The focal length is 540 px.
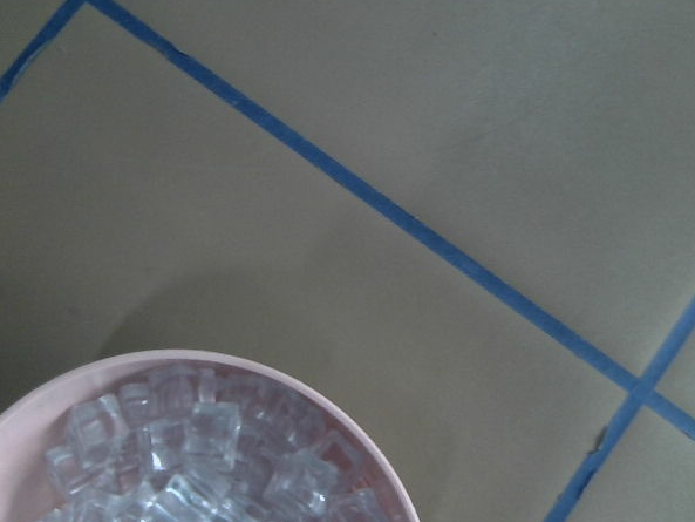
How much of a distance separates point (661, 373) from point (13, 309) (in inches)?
13.99

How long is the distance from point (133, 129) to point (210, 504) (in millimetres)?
200

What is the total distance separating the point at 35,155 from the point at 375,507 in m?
0.26

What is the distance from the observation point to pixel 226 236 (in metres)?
0.30

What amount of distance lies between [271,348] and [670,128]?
0.25m

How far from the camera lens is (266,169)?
11.86 inches

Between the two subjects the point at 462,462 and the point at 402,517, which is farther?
the point at 462,462

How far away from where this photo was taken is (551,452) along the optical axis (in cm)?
28.9

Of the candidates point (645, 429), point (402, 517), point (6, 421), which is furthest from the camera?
point (645, 429)

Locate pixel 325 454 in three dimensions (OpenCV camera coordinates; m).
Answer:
(-0.010, 0.084, 0.236)

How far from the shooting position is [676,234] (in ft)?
0.97

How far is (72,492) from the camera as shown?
0.24m

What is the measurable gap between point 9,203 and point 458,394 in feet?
0.88

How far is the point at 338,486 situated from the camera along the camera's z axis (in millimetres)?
236

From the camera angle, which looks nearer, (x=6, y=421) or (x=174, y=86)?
(x=6, y=421)

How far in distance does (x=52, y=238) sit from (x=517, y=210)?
0.26 metres

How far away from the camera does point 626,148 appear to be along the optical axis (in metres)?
0.30

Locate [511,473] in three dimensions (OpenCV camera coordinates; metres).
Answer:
(0.088, 0.114, 0.289)

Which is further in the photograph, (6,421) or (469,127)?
(469,127)

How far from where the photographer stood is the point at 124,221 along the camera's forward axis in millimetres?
301

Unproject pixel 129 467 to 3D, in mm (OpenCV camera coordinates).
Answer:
(-96, 91, 241)

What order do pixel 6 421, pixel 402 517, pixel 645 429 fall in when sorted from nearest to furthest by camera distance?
pixel 6 421 → pixel 402 517 → pixel 645 429

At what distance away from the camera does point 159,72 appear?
0.30 m
